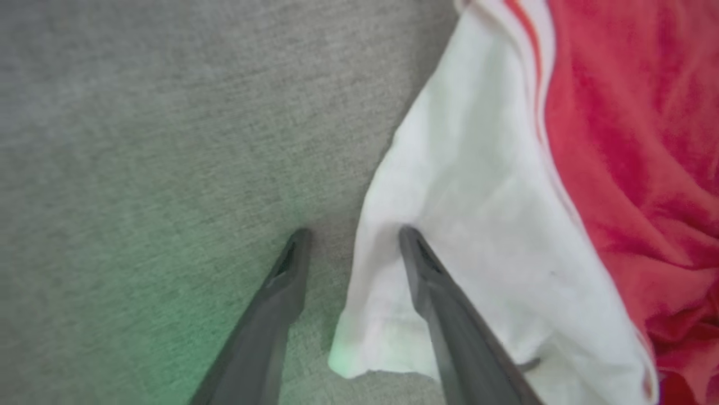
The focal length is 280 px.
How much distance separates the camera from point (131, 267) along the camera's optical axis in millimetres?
74

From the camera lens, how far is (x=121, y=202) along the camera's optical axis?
0.071 metres

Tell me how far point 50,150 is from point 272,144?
55 millimetres

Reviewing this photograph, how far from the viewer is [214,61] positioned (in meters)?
0.070

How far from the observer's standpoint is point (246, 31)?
0.230 ft

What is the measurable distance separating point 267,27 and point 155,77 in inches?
1.22

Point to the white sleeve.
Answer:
(477, 197)

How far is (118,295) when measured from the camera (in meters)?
0.075

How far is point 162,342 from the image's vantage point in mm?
80

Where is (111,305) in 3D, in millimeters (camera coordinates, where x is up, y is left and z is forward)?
(-31, 69, 75)

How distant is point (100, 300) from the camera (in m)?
0.074

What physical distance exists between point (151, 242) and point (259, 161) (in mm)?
37

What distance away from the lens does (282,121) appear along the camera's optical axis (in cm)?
7.9

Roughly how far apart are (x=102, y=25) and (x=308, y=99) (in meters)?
0.053

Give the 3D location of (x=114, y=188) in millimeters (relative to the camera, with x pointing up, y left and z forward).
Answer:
(2, 63, 70)
